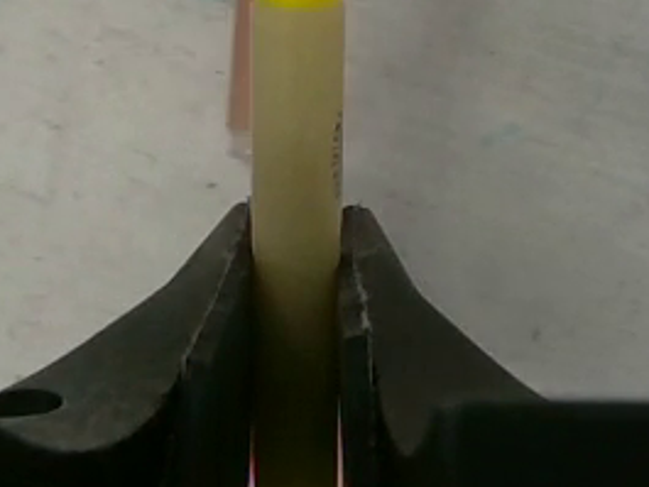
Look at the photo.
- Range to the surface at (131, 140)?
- 20.2 cm.
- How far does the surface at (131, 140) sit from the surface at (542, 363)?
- 9.5 cm.
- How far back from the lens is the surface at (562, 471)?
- 3.4 cm.
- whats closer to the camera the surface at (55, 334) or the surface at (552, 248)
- The surface at (552, 248).
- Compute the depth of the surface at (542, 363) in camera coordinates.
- 18.5 cm.
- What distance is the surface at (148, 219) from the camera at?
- 20.6 cm.
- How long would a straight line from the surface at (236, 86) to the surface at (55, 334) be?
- 7.5 cm.
